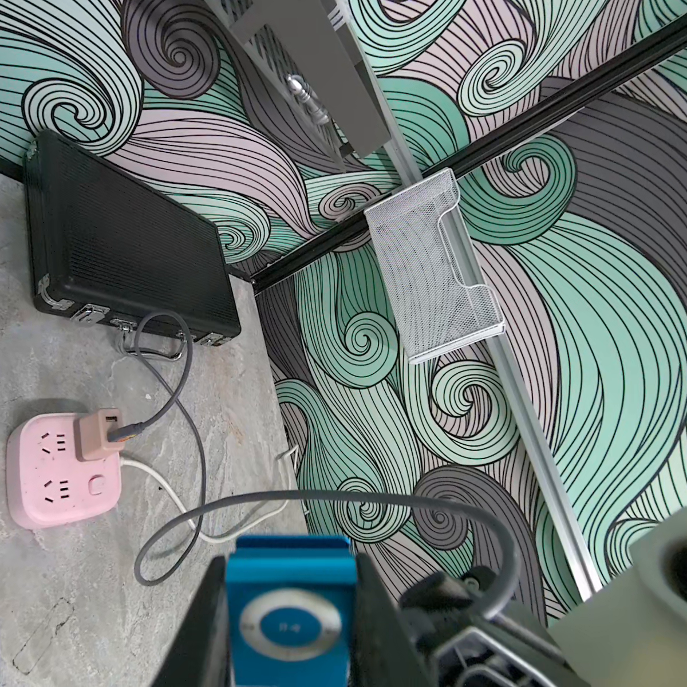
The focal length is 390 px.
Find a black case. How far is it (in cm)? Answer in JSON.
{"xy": [127, 256], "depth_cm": 48.7}
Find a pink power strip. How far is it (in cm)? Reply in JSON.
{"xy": [63, 488], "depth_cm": 36.4}
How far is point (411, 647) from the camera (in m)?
0.066
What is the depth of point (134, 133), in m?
0.510
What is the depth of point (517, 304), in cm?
63.7
